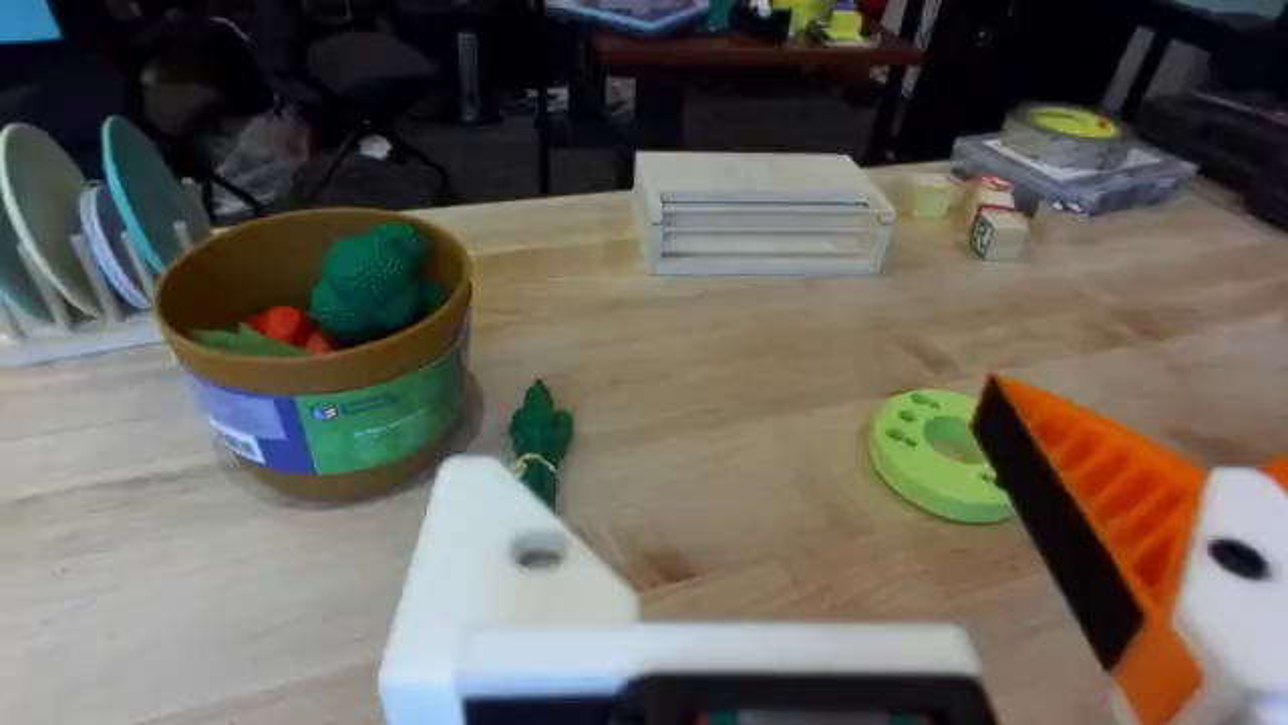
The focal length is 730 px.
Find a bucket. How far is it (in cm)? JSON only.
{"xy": [337, 421], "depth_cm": 32.2}
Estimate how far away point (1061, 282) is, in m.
0.58
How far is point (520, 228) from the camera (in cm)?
60.1
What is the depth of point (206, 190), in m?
1.91
